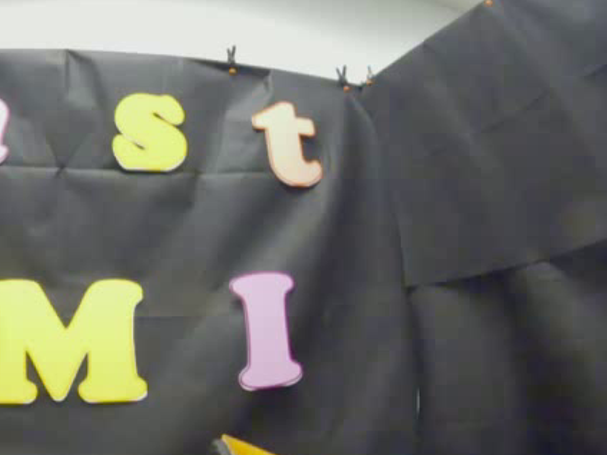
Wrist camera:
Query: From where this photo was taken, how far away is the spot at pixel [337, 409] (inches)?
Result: 42.2 in.
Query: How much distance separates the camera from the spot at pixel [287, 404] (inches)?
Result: 40.2 in.
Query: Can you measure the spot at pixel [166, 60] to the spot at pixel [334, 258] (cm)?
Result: 85.2 cm.
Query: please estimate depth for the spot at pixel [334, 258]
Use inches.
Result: 49.7 in.
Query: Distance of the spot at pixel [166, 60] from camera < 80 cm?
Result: No.
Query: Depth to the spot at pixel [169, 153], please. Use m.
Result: 1.195 m.
